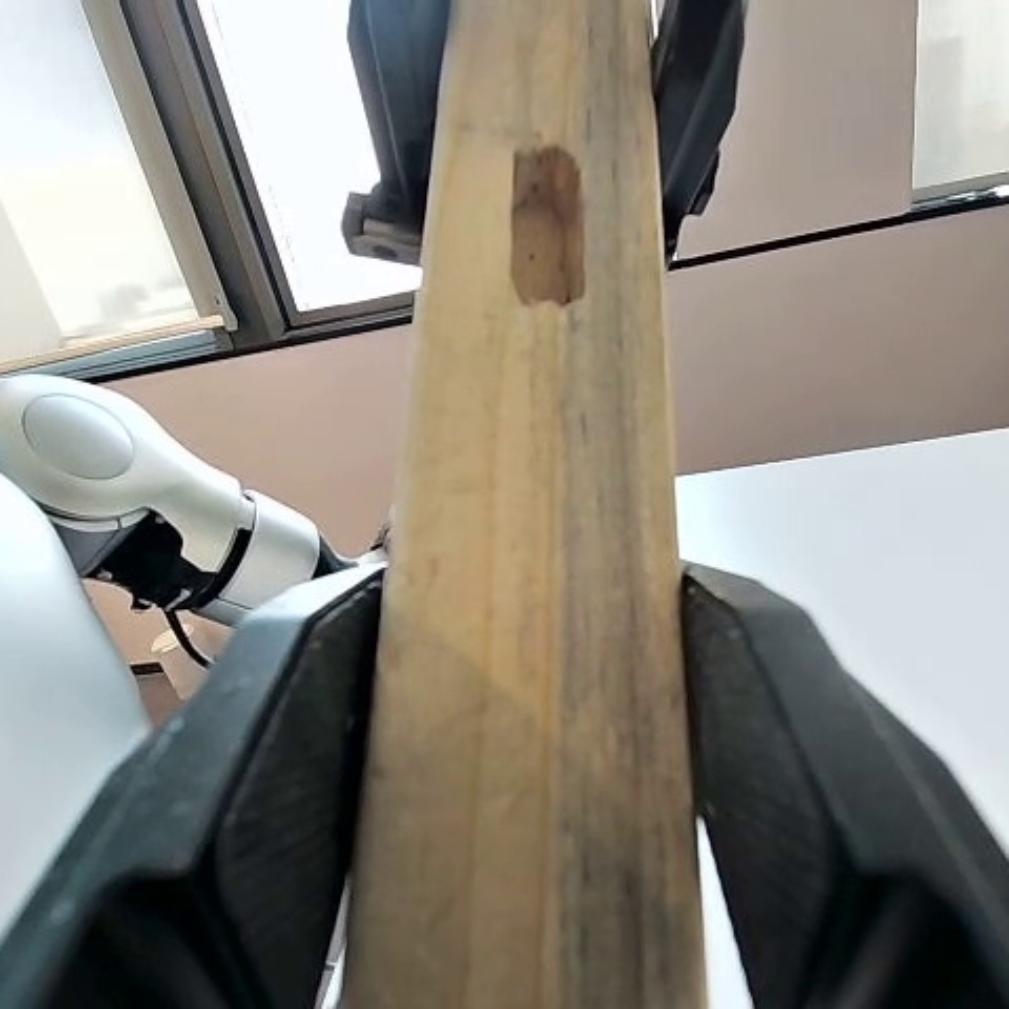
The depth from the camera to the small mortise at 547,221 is 4 inches.
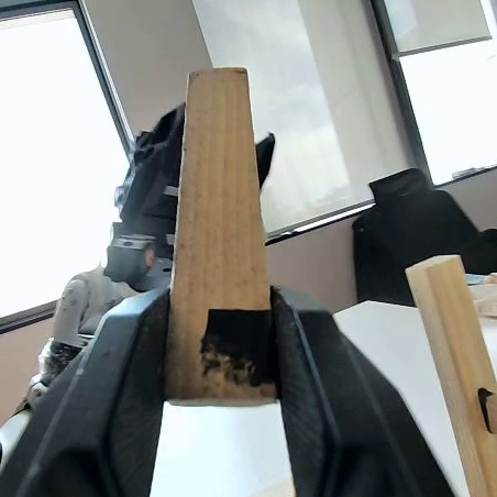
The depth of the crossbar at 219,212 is 4 inches.
